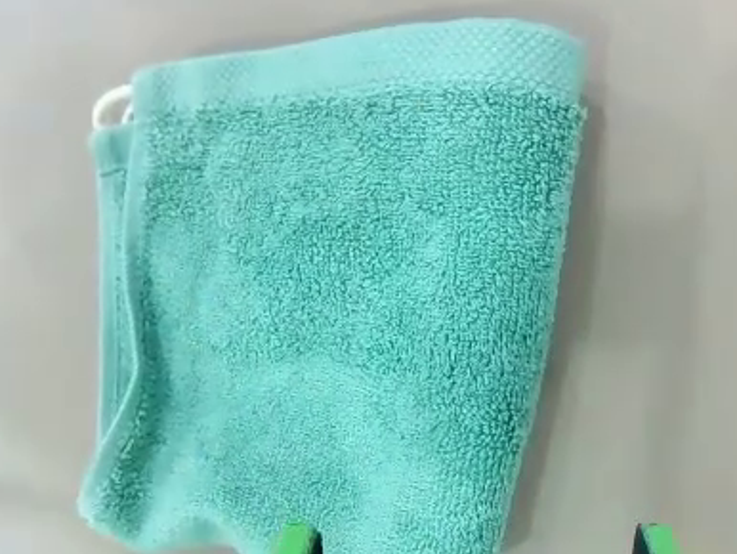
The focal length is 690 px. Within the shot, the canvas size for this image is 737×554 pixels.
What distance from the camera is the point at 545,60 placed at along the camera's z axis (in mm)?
172

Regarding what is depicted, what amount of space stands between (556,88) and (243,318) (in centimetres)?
11.8

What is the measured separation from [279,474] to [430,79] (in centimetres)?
12.8

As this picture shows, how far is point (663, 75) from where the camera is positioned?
0.191 meters

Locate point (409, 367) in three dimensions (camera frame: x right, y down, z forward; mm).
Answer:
(11, 25, 189)

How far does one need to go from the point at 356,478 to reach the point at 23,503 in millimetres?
228

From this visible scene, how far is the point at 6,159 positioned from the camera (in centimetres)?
30.9

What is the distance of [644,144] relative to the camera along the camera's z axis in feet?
0.640

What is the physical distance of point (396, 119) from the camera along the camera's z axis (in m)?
0.190

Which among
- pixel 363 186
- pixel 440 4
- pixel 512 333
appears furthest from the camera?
pixel 440 4

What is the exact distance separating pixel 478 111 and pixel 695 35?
77mm

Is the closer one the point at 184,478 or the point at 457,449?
the point at 457,449

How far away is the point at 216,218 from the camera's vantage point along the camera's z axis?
226 millimetres

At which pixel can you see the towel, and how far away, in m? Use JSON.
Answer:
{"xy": [344, 291], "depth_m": 0.202}

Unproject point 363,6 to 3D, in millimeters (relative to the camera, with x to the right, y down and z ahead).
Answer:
(-4, -94, 229)

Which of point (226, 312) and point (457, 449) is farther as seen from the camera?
point (226, 312)

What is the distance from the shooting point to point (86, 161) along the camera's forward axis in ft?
0.932

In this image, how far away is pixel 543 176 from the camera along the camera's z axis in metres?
0.173
